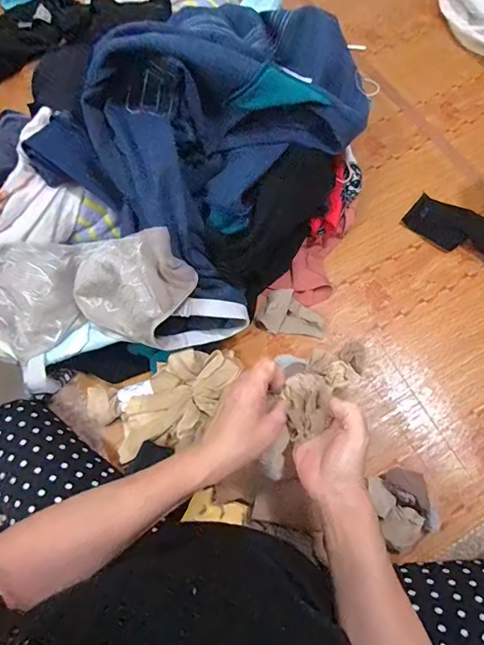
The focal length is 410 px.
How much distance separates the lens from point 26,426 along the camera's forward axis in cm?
62.3

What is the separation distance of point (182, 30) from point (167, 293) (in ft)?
1.105

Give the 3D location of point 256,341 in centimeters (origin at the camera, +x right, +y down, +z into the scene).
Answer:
(2.6, 3.3, 70.6)

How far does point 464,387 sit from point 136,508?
524 mm

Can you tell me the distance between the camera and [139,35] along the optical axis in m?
0.517

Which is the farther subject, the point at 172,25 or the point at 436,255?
the point at 436,255

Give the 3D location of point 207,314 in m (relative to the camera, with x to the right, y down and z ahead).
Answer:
(-0.048, -0.012, 0.611)

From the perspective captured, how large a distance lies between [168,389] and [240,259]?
22.8 centimetres

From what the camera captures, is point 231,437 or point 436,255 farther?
point 436,255

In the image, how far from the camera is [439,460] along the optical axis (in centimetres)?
60.4

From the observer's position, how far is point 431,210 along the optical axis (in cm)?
73.4

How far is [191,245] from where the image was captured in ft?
1.937

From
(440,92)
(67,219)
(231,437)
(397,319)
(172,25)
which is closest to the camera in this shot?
(231,437)

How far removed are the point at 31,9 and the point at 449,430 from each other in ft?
4.336

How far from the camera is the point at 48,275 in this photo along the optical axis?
0.621 meters

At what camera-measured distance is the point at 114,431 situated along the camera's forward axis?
67.8cm

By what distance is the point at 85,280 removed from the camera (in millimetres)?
617

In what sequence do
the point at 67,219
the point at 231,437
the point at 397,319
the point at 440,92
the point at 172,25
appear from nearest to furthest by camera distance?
the point at 231,437
the point at 172,25
the point at 67,219
the point at 397,319
the point at 440,92

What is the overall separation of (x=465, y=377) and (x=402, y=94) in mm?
645

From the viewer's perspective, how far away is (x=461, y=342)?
66.1 centimetres

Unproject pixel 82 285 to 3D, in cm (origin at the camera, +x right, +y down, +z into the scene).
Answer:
(-22.4, -5.4, 61.9)

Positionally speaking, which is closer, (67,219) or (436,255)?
(67,219)

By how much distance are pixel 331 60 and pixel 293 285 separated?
36.5cm
